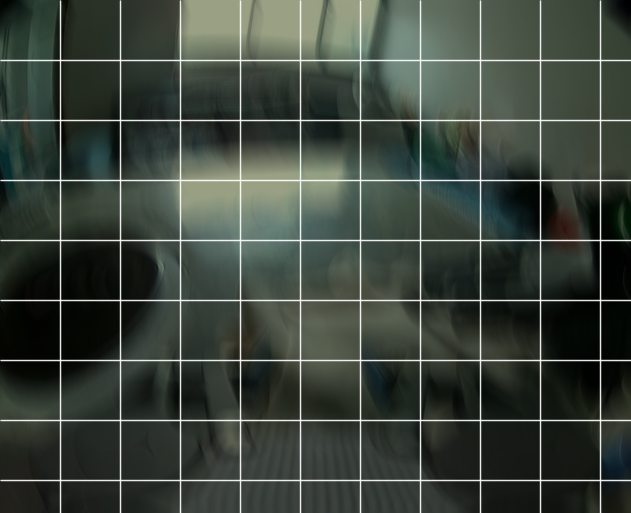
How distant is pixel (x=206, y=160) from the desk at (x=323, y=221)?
Roughly 1.322 m in a straight line.
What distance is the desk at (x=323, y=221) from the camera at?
That's 0.385 m.
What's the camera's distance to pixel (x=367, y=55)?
2.475 m, roughly.
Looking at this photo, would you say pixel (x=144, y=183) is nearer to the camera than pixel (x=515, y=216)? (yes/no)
yes
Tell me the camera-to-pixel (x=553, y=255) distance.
Close to 0.173 m.
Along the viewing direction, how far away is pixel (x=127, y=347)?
It's 0.194 m away.
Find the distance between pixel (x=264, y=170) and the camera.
The depth is 0.512 m.
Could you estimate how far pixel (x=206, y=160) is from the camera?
Pixel (x=206, y=160) sits about 1.409 m away.
